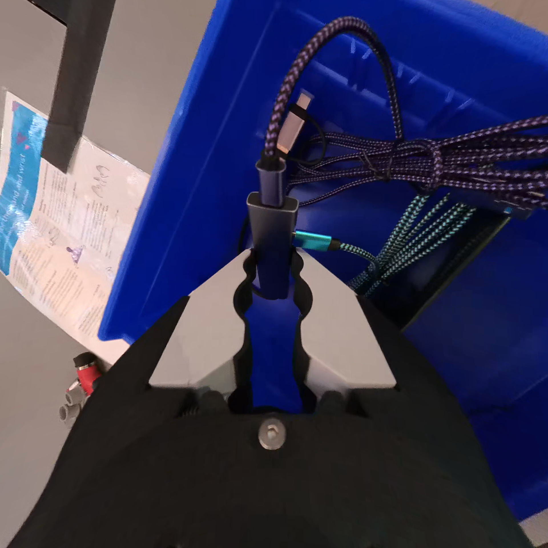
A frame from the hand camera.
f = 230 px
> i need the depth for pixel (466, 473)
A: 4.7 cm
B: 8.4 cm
A
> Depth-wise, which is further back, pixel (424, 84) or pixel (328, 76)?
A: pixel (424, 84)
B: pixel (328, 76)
B
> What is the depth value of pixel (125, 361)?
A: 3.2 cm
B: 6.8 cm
B
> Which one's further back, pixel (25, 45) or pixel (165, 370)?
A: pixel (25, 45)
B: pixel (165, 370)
A
